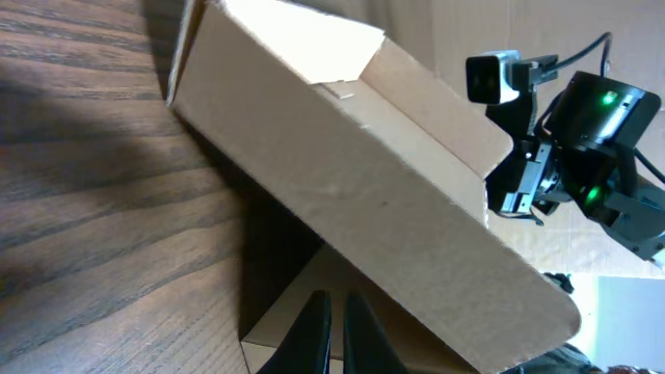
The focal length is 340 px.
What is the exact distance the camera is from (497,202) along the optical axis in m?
0.280

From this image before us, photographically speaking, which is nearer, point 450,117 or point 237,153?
point 237,153

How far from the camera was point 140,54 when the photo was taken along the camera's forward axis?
109 mm

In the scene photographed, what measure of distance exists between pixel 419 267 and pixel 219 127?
75 mm

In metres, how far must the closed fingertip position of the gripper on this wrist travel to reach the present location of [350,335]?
0.028

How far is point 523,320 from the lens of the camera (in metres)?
0.087

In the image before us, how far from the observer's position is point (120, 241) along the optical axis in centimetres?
10.0

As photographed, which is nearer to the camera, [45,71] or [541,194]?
[45,71]

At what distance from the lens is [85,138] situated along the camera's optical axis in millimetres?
92

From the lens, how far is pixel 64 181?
87mm

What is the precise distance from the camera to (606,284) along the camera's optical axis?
2.043 metres

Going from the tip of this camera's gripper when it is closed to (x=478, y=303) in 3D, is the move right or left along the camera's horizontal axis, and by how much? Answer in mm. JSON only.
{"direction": "right", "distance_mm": 40}

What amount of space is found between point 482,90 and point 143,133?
0.274 metres

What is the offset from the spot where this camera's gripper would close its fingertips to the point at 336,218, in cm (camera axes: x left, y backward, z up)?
(-0.1, -0.6, 2.4)

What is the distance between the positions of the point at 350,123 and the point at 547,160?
0.279 meters

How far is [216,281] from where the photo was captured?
0.136 meters

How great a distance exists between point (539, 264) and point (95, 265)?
42.27 inches

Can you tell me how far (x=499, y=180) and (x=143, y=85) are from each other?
264 mm

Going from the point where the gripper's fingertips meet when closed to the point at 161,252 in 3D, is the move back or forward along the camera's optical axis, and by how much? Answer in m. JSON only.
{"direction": "forward", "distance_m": 0.018}

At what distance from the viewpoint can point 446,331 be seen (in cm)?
9.9

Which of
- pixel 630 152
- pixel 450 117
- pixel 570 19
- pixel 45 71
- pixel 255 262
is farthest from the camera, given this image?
pixel 570 19

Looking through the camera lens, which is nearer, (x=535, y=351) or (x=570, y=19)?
(x=535, y=351)

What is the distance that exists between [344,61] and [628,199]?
0.890ft

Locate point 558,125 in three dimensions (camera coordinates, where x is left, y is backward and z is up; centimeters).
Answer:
(-20.3, -30.5, 5.7)

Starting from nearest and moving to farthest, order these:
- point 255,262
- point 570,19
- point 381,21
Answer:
point 255,262 < point 381,21 < point 570,19

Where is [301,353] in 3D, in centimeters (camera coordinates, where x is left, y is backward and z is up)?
(0.6, -6.0, -3.0)

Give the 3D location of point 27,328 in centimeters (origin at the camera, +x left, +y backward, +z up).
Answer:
(7.3, -7.9, -3.3)
